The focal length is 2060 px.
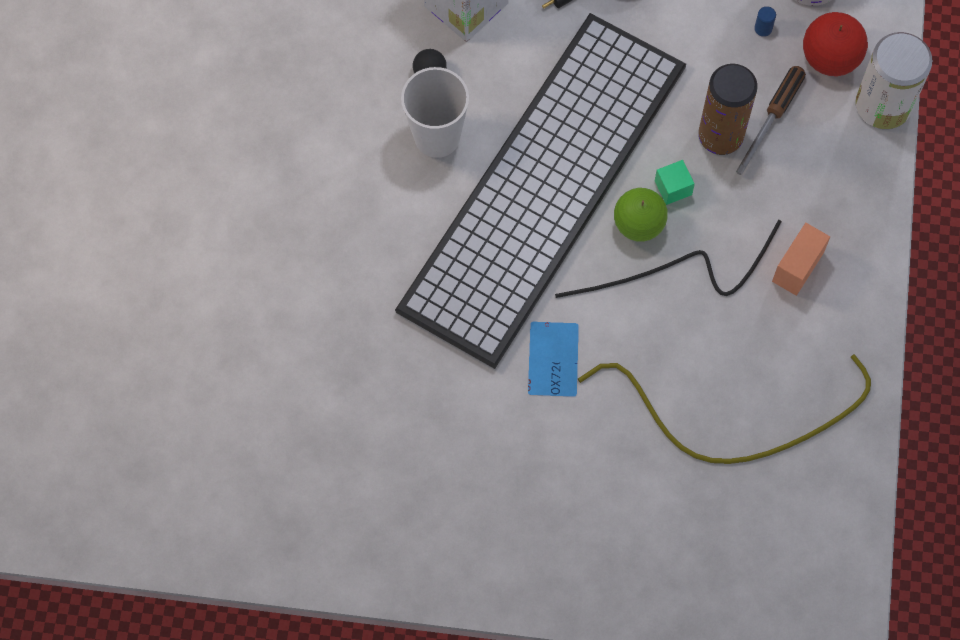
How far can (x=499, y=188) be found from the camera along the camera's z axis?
2.340 meters

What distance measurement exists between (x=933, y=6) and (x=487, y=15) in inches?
51.50

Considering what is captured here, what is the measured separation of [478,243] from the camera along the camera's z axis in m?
2.317

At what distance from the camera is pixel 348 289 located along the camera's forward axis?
7.602ft

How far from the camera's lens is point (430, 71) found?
90.48 inches

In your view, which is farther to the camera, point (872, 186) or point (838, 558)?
point (872, 186)

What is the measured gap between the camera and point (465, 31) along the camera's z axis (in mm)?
2397

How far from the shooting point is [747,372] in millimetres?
2281

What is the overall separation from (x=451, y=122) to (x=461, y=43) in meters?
0.183

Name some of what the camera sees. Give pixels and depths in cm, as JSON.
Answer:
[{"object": "can", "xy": [727, 108], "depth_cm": 225.3}]

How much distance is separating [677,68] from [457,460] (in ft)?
1.751

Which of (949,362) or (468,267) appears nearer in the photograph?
(468,267)

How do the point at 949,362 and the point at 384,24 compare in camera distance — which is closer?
the point at 384,24

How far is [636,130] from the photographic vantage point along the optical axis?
2.367 meters

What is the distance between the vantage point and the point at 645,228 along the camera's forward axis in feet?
7.517

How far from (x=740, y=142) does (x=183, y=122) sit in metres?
0.644

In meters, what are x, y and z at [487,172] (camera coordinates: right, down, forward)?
(0.009, -0.168, 2.350)

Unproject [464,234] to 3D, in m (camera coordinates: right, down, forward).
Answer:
(-0.017, -0.096, 2.321)
